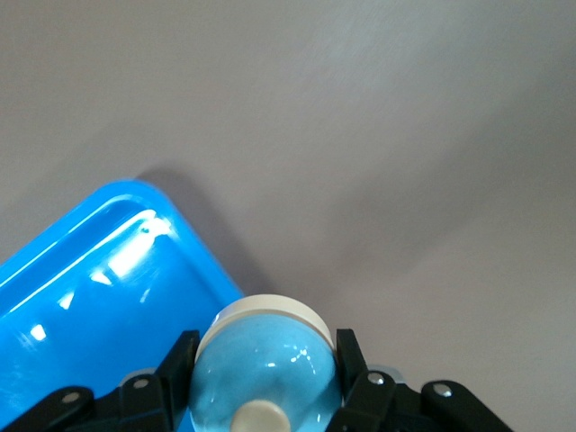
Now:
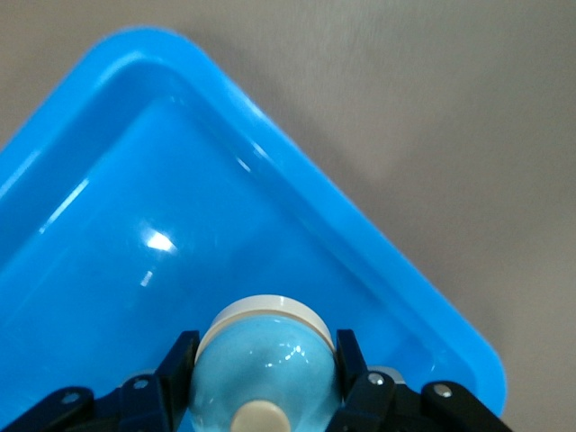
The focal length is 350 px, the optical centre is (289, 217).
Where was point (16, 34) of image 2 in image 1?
[51, 153]
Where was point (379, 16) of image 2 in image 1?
[289, 179]
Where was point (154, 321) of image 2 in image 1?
[113, 352]
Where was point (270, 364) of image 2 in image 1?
moved
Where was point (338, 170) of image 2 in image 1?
[250, 272]
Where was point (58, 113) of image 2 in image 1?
[70, 225]
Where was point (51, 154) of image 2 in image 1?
[61, 245]
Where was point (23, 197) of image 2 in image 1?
[39, 266]
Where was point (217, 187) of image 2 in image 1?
[168, 272]
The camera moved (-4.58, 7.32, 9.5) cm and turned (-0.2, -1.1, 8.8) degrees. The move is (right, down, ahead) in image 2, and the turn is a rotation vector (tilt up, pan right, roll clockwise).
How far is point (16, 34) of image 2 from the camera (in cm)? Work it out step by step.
Match in image 1: (51, 153)
Lens distortion: small
With the camera's turn undone = (51, 153) rotated by (0.2, 1.1, -8.8) degrees = (54, 189)
Parallax in y = 189 - 34 = 155 px
Pixels from centre = 189 - 217 = -28 px
Depth = (focal length × move down - pixels from centre × move ahead) / parallax = (350 × 7.32 - (-28) × 9.5) / 155 = (2562 - (-266)) / 155 = 2828 / 155 = 18.2 cm
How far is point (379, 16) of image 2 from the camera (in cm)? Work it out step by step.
Match in image 1: (289, 179)
Lens distortion: small
With the camera's turn undone = (289, 179) rotated by (0.2, 1.1, -8.8) degrees = (290, 178)
Parallax in y = 178 - 16 = 162 px
Pixels from centre = 178 - 217 = -39 px
Depth = (focal length × move down - pixels from centre × move ahead) / parallax = (350 × 7.32 - (-39) × 9.5) / 162 = (2562 - (-370.5)) / 162 = 2932.5 / 162 = 18.1 cm
